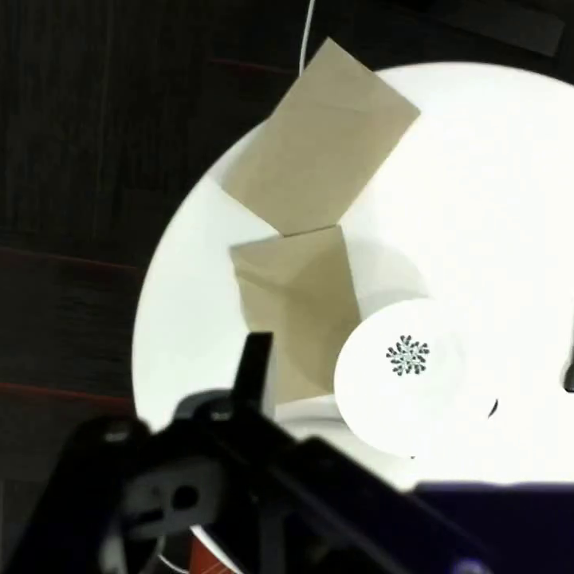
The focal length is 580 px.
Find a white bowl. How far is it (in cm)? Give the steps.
Location: (399, 375)
Edge pixels: (399, 303), (399, 454)
Apparent span = 454 − 303 = 151 px
Physical span ≈ 13.9 cm
Distance = focal length × physical span / apparent span = 580 × 13.9 / 151 = 53.4 cm
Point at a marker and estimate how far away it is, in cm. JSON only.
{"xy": [572, 379], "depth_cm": 57.6}
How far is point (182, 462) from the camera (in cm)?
11.1
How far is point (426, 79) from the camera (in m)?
0.512
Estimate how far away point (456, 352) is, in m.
0.562
